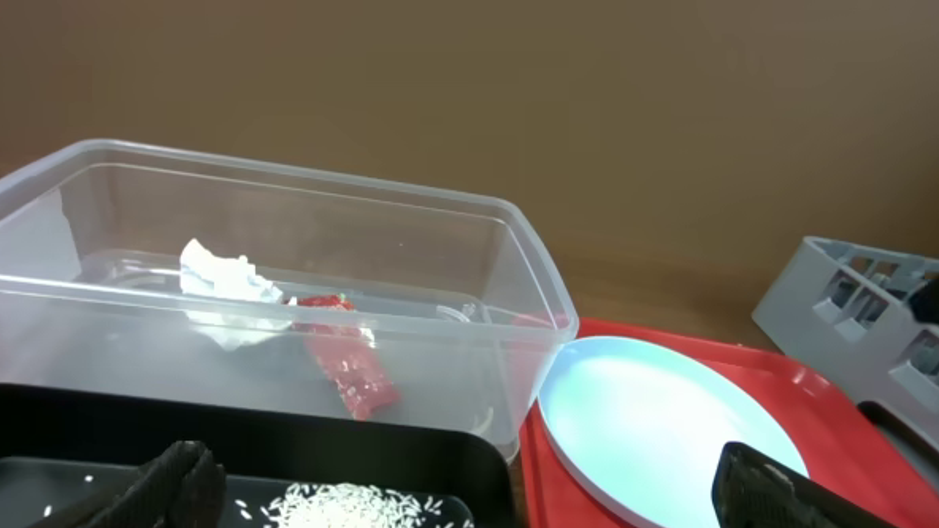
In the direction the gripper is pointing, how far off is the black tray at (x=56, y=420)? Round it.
12 cm
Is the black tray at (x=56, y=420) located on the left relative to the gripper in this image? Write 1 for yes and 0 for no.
1
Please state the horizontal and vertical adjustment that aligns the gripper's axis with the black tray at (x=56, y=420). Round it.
left 20 cm / down 9 cm
